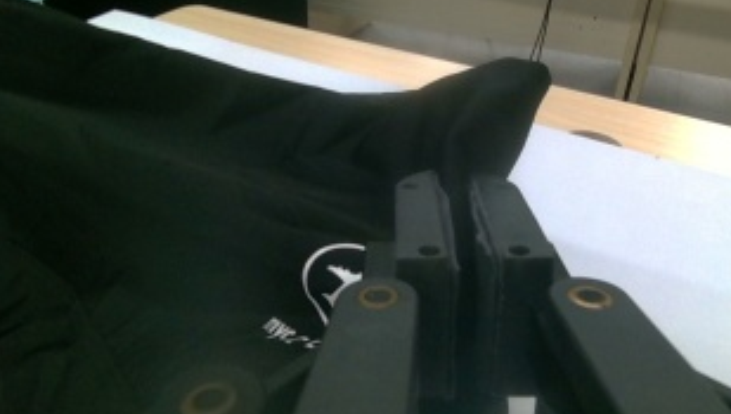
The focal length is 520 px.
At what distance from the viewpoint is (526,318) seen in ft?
0.250

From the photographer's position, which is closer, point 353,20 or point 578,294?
point 578,294

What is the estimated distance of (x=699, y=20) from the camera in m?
1.164

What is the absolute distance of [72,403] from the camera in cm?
17.7

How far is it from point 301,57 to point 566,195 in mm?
317

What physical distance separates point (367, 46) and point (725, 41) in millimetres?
1100

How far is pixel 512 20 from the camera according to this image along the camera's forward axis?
1.405m

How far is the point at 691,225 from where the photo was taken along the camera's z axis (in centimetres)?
27.1

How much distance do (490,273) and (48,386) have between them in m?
0.170

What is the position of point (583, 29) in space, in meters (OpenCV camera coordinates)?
(0.587, -0.478, 1.322)

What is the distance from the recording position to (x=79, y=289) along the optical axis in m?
0.202

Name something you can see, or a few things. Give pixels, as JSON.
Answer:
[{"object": "logo", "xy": [320, 292]}]

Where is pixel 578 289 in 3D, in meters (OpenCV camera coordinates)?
(0.029, 0.011, 0.069)

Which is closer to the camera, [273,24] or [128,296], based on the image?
[128,296]

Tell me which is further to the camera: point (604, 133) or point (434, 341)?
point (604, 133)

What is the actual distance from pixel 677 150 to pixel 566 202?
0.128 m

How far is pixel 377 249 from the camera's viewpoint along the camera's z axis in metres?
0.089

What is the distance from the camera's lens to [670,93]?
1.296m
